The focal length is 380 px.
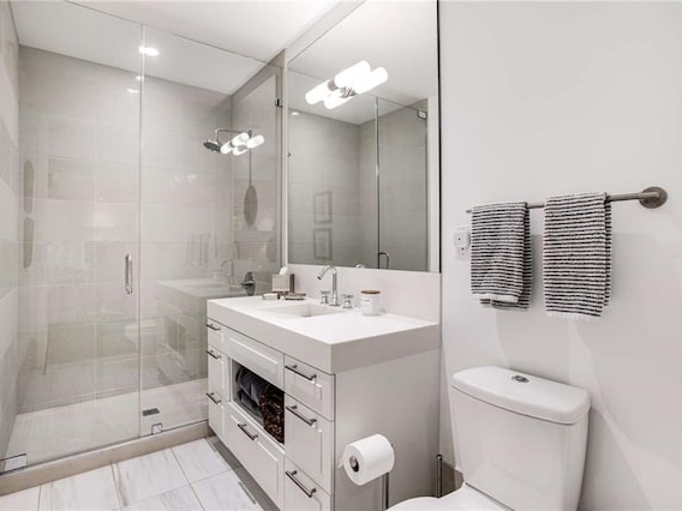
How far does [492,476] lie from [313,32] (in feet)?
7.94

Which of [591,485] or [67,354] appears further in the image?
[67,354]

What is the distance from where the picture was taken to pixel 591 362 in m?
1.18

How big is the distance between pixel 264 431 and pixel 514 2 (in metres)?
1.93

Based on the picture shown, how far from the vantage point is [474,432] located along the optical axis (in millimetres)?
1226

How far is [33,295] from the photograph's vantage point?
6.52ft

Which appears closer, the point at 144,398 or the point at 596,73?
the point at 596,73

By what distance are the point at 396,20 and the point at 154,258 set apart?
1868mm

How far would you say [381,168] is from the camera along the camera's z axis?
1918 mm

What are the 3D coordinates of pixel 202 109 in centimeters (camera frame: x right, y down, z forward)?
(-91, -95, 244)

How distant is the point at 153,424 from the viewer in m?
2.21

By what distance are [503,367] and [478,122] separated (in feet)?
3.00

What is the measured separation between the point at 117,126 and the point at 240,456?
76.9 inches

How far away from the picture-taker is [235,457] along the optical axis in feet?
6.55

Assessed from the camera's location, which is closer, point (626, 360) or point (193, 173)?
point (626, 360)

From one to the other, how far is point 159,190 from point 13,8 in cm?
112

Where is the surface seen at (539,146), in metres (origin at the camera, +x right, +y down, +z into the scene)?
(0.66, -0.36, 1.29)

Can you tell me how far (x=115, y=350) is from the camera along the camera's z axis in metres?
2.21

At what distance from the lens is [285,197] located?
2.58m

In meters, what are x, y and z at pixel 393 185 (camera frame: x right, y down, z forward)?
(0.25, -0.34, 1.85)

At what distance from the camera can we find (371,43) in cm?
194
